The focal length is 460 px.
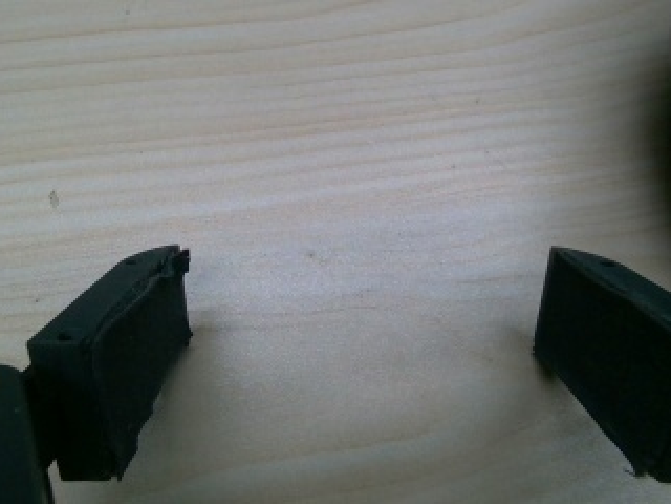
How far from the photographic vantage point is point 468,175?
0.127 meters

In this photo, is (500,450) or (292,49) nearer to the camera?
(500,450)

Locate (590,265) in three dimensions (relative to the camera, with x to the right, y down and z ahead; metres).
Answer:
(0.044, 0.002, 0.080)

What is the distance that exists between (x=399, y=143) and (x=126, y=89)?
8.6 cm

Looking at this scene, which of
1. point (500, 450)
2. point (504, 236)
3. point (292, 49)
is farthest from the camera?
point (292, 49)

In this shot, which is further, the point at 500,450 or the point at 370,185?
the point at 370,185

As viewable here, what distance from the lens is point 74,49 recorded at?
14.8 cm

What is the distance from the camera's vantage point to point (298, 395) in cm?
9.8

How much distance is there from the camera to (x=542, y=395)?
0.099 m

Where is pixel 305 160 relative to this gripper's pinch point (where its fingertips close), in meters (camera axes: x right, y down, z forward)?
(-0.016, -0.033, 0.014)

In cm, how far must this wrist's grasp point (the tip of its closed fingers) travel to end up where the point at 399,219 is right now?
2.0

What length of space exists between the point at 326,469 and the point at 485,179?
84mm

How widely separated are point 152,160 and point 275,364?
0.069 m

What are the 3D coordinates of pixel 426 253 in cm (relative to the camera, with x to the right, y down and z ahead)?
(2.3, 0.0, 11.5)

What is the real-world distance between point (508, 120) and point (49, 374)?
13.1 centimetres

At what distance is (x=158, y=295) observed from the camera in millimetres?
80

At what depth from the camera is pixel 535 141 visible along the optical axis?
0.133 meters

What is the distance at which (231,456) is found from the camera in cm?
9.1

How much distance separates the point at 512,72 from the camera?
0.147 m

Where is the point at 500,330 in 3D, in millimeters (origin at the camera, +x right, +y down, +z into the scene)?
(38, 18, 105)

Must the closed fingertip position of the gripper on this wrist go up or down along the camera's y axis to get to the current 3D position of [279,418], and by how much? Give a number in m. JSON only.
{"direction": "down", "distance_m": 0.028}

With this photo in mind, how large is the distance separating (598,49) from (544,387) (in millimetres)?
118

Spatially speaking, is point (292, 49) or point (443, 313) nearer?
point (443, 313)

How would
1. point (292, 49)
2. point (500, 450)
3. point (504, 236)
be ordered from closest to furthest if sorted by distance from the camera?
point (500, 450), point (504, 236), point (292, 49)

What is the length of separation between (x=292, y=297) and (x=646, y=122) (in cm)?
11.8

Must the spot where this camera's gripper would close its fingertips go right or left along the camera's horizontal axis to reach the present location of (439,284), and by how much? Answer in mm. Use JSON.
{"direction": "right", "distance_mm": 18}

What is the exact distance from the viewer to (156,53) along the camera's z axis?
14.8cm
